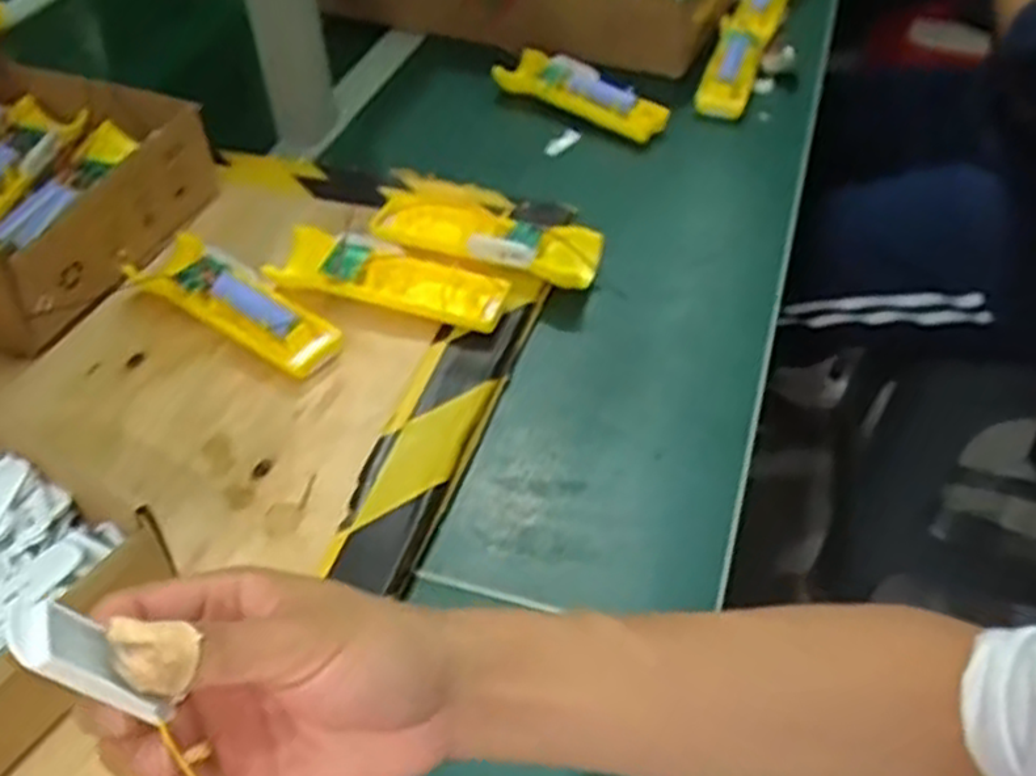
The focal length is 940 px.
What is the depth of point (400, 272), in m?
0.624
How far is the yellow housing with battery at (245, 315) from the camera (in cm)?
61.4
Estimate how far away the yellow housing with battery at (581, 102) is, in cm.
83.9
